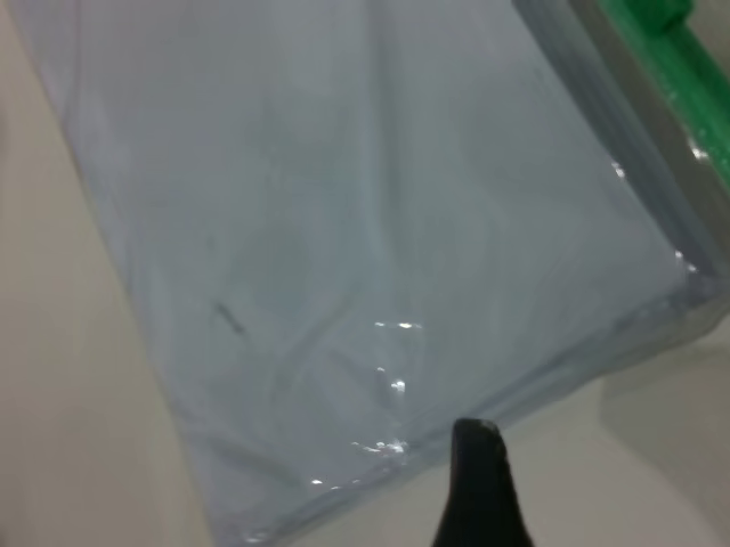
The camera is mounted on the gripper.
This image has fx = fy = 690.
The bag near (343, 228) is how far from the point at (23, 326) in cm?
26.6cm
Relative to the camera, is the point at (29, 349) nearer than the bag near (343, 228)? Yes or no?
no
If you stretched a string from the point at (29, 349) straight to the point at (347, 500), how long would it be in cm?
24.8cm
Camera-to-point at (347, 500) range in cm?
21.8cm
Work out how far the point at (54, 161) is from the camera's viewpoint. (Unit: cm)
32.3cm
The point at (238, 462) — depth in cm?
25.6cm
